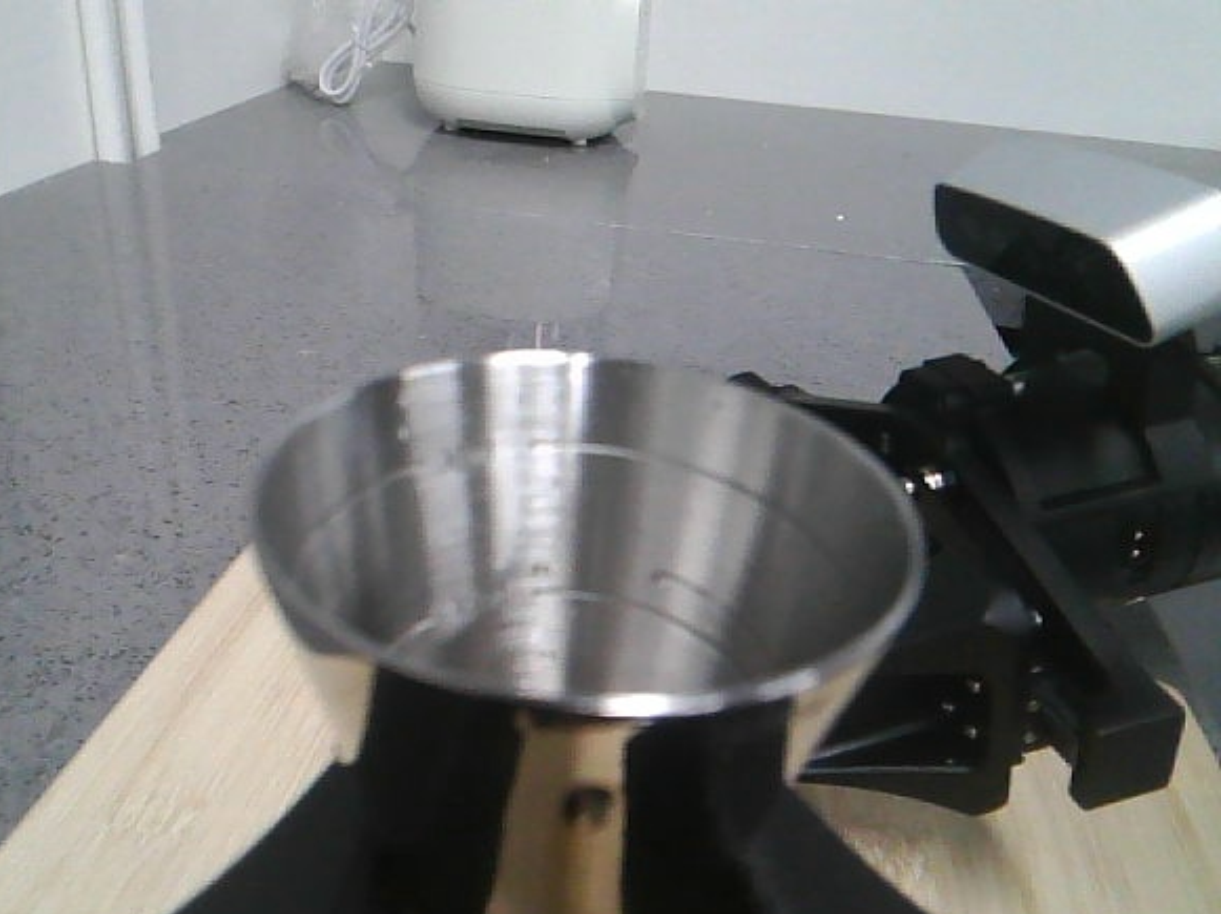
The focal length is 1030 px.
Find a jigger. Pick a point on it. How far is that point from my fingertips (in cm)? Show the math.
Where the fingertips would meet: pixel (546, 756), depth ~ 11.6 cm
Jigger: pixel (616, 583), depth ~ 10.1 cm
Forward = object depth - fingertip depth = 10.1 - 11.6 = -1.5 cm
Right of the fingertips ~ 0.7 cm
Down from the fingertips ~ -2.1 cm
Distance = sqrt(forward**2 + right**2 + down**2) = sqrt((-1.5)**2 + 0.7**2 + (-2.1)**2) = 2.7 cm
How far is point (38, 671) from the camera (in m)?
0.291
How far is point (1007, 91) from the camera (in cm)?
121.8
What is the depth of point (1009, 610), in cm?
19.5
